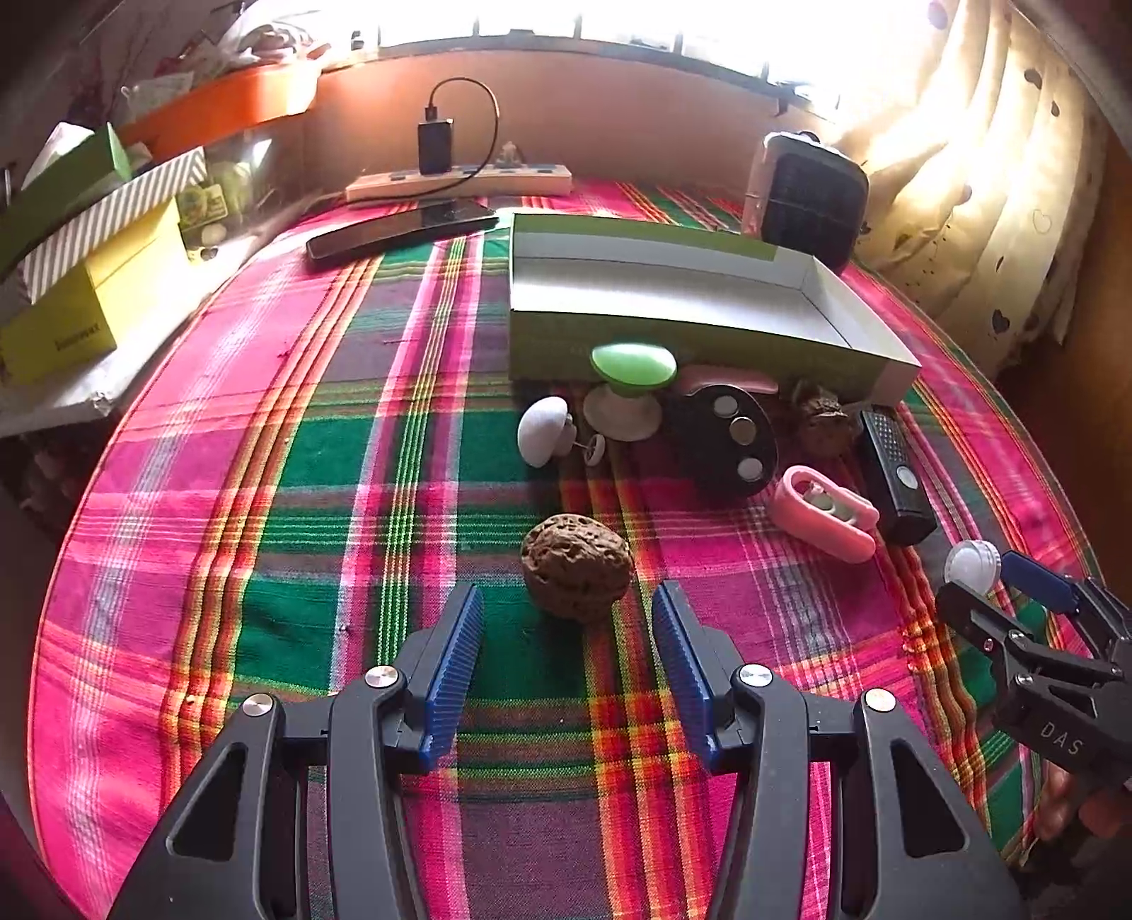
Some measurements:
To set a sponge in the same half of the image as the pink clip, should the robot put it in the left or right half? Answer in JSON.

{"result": "right"}

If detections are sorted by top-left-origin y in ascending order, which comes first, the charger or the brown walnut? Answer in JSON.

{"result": "the charger"}

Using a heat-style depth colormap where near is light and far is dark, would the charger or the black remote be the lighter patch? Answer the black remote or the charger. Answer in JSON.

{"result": "the black remote"}

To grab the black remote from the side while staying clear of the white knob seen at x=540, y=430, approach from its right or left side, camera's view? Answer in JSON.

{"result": "right"}

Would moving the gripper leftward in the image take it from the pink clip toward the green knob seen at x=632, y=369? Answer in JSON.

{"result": "yes"}

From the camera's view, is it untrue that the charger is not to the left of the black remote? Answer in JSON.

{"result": "yes"}

